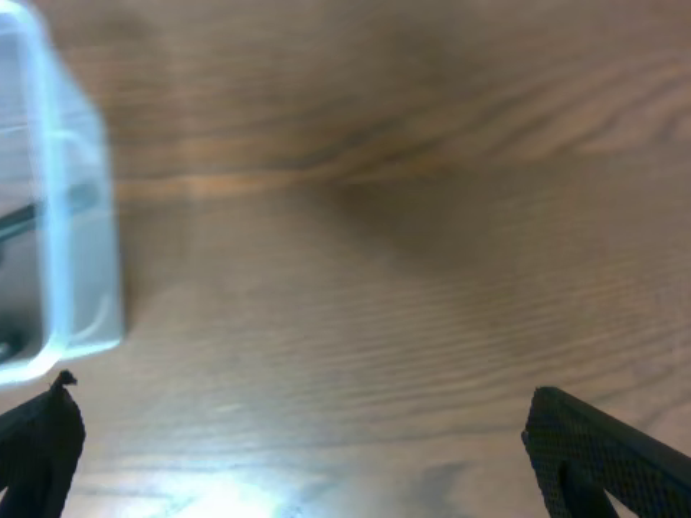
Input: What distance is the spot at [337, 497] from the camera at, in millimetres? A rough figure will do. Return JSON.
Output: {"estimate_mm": 277}
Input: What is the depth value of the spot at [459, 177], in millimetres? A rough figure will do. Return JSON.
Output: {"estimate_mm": 316}
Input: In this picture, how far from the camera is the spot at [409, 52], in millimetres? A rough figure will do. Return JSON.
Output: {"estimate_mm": 330}
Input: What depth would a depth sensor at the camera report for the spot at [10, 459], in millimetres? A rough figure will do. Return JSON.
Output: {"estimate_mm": 71}
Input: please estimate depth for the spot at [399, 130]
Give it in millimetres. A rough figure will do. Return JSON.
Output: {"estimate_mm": 320}
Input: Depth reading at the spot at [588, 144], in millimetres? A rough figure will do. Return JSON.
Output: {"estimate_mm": 325}
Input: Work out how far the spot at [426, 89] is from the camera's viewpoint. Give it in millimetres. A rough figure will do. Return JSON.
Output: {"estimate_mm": 326}
